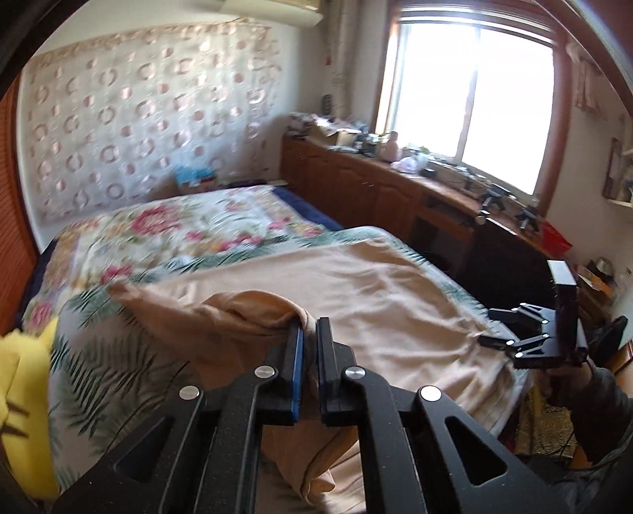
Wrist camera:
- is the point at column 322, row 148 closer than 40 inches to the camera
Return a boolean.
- false
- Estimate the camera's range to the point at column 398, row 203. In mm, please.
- 1345 millimetres
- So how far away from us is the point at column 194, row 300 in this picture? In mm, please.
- 298 millimetres
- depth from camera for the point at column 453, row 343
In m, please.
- 0.277 metres
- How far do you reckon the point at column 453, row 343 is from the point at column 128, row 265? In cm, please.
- 93.2 centimetres
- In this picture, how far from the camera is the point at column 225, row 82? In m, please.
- 1.422 metres
